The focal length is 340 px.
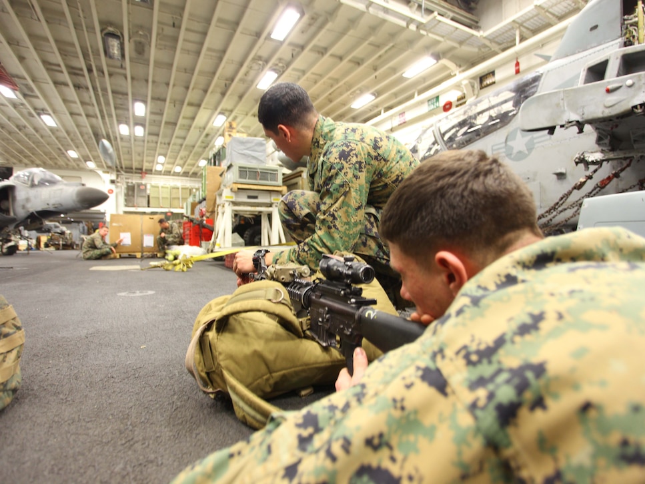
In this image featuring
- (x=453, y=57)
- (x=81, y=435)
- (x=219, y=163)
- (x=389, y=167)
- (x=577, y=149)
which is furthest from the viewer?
(x=219, y=163)

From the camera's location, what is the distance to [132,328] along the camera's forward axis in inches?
80.8

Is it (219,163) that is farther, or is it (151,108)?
(151,108)

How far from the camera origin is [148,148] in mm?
14634

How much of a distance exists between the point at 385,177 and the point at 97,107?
11.3 metres

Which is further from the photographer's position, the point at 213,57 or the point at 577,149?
the point at 213,57

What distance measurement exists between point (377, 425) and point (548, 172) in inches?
110

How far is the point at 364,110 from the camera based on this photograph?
9.43 meters

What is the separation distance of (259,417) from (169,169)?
20.1 m

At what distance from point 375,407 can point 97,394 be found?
128 cm

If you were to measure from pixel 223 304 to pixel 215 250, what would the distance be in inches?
181

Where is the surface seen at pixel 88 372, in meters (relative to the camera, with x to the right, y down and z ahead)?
(-0.97, 0.54, 1.42)

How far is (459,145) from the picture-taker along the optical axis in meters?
3.03

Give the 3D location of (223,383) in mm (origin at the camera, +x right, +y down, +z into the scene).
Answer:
(-321, 461, 1102)

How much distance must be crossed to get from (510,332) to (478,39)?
690 cm

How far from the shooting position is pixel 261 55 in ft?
23.4

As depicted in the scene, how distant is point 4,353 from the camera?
3.53 ft

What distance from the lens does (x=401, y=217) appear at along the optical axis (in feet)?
2.09

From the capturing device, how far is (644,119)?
1.70m

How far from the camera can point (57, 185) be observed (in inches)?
294

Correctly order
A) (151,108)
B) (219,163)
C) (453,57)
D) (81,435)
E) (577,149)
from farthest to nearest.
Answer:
(151,108) → (219,163) → (453,57) → (577,149) → (81,435)

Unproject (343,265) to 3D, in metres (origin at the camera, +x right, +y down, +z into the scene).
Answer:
(0.07, 0.07, 1.06)

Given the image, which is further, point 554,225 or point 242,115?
point 242,115
